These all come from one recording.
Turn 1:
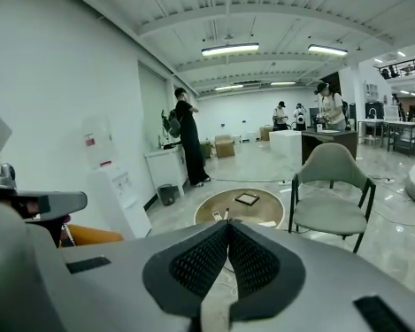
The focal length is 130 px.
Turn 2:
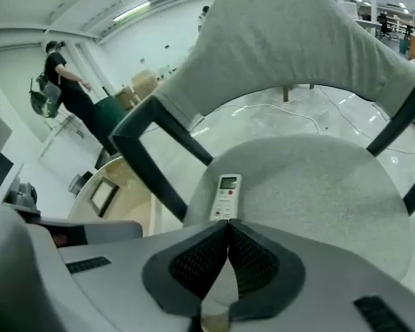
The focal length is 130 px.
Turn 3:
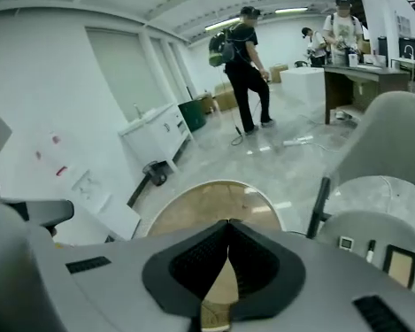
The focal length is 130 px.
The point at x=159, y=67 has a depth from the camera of 267 centimeters.
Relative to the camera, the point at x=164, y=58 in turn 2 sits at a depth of 429 centimeters.
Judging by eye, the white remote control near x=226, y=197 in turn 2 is 23 centimeters from the camera.
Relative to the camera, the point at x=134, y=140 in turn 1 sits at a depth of 190 centimeters.
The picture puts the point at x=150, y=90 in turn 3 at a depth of 256 centimeters.
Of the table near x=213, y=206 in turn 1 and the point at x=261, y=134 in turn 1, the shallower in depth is the table near x=213, y=206 in turn 1.
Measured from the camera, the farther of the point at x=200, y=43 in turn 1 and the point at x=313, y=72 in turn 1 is the point at x=313, y=72 in turn 1.
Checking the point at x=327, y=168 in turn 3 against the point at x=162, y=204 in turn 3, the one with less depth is the point at x=327, y=168 in turn 3.
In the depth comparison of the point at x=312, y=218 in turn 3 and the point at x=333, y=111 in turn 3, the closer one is the point at x=312, y=218 in turn 3.
